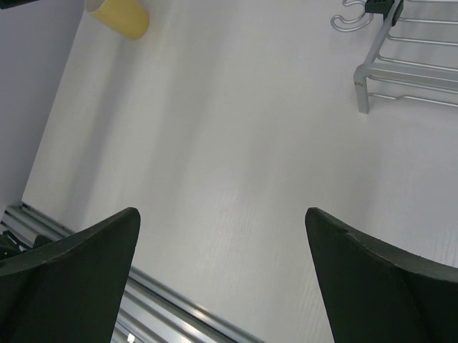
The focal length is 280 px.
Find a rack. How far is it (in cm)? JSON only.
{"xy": [436, 78], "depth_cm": 22.9}
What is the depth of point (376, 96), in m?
0.327
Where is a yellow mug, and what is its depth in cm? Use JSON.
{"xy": [124, 16], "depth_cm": 53.5}
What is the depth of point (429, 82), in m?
0.237
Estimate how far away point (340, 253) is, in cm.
10.5
